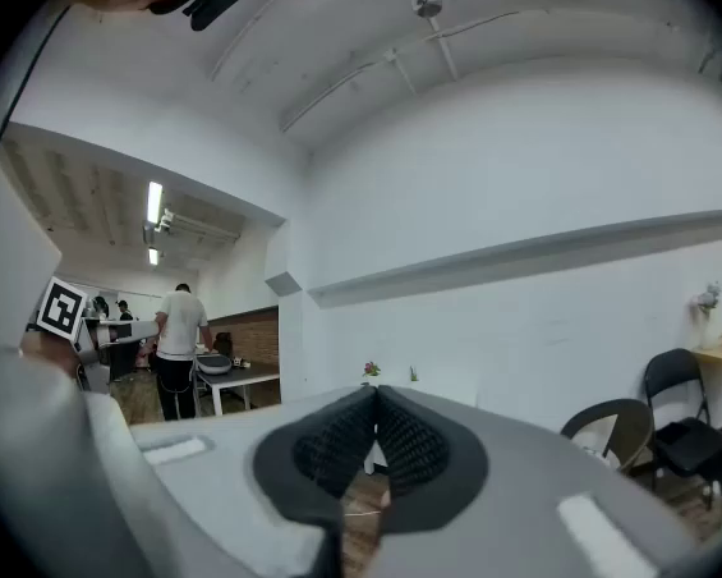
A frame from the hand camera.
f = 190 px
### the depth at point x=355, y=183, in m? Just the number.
1.51

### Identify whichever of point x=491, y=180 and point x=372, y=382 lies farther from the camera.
point x=372, y=382

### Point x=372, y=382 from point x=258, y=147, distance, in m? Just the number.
2.29

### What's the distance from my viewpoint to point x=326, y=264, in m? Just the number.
1.55

